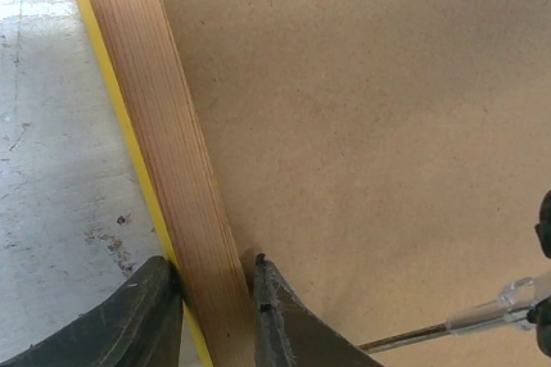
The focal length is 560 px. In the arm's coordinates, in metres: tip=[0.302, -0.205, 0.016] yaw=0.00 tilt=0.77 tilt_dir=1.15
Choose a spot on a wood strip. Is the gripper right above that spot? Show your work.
Wood strip: at (189, 180)
Going straight down, the gripper lands at: (214, 270)
Gap right in the picture ≈ -0.010 m
Gap up in the picture ≈ 0.026 m
Picture right, in the arm's axes = (cos(yaw), sin(yaw)) = (cos(0.00), sin(0.00)) = (1.000, 0.000)
Picture up, in the arm's axes = (-sin(yaw), cos(yaw)) = (0.000, 1.000)
Move = gap right × picture right + gap up × picture up = -0.010 × (1.000, 0.000) + 0.026 × (0.000, 1.000) = (-0.010, 0.026) m
New position = tip + move = (0.302, -0.205) + (-0.010, 0.026) = (0.292, -0.179) m
Length of the move = √((-0.010)² + 0.026²) = 0.028 m
Lined up (within 0.02 m)? 0.028 ≥ 0.02, so no
